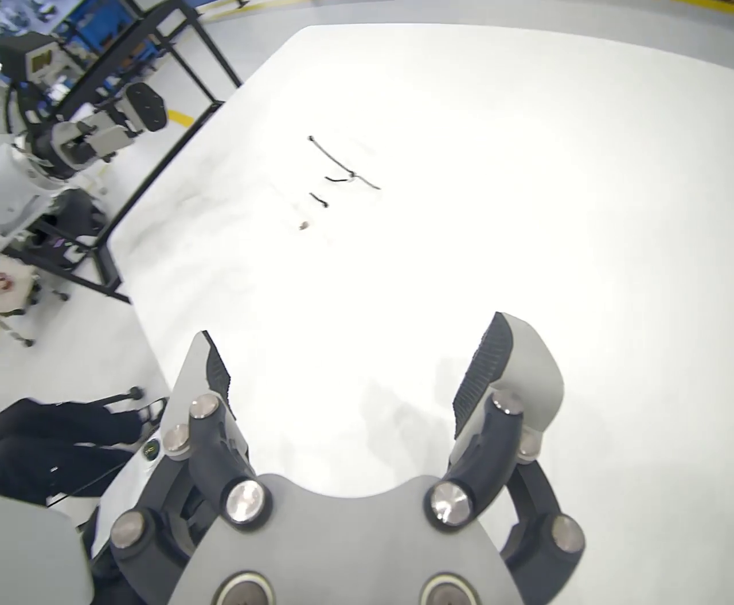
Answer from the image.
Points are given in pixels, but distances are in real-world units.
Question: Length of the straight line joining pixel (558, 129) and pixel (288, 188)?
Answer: approx. 30.3 centimeters

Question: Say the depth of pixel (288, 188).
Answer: approx. 35.7 centimeters

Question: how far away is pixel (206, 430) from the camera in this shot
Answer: approx. 7.4 centimeters

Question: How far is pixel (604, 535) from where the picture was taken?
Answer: approx. 13.7 centimeters

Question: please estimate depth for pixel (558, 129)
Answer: approx. 24.2 centimeters

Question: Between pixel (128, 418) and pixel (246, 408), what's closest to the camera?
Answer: pixel (246, 408)

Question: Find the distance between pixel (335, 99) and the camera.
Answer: approx. 39.7 centimeters

